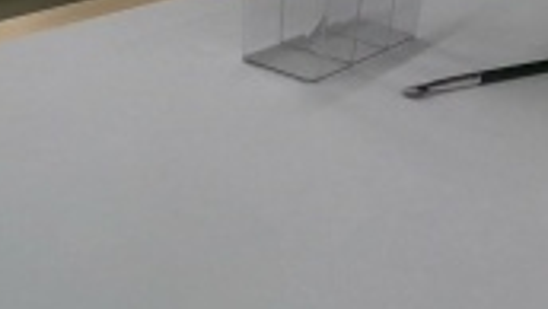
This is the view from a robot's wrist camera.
Which is closer to the camera if you compare the spot at pixel [234, 243] and the spot at pixel [205, 74]?
spot at pixel [234, 243]
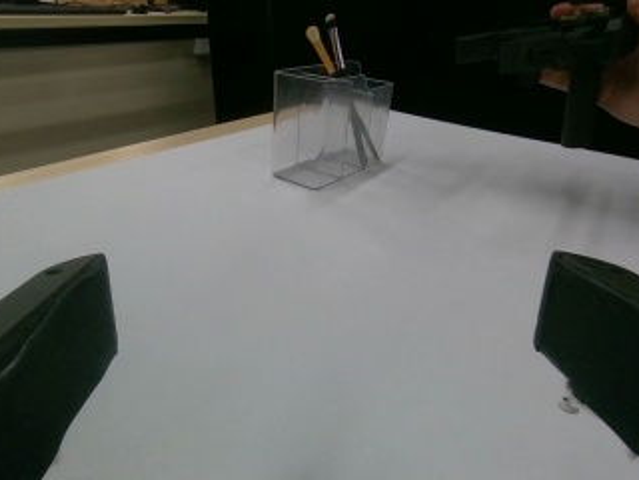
Which is closer to the camera if you compare the spot at pixel [530, 209] and the spot at pixel [4, 75]?
spot at pixel [530, 209]
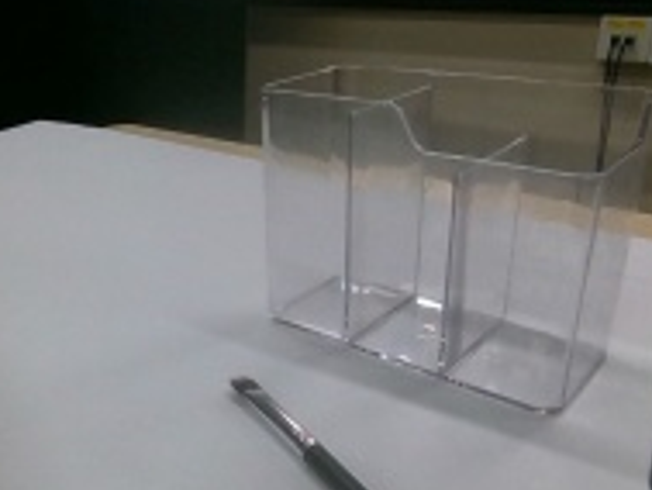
Which is closer to the camera if you compare the spot at pixel [253, 315] and the spot at pixel [201, 471]?
spot at pixel [201, 471]
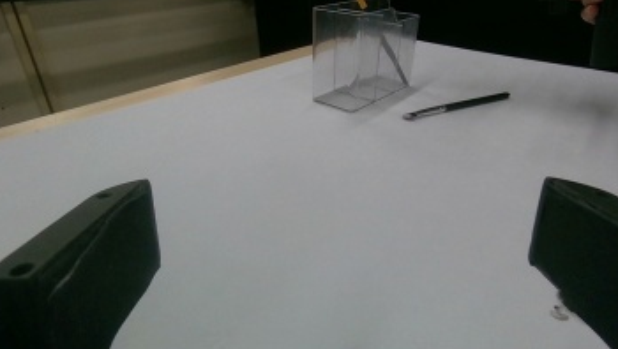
Which is closer to the camera if you compare the spot at pixel [375, 297] and the spot at pixel [442, 228]?
spot at pixel [375, 297]
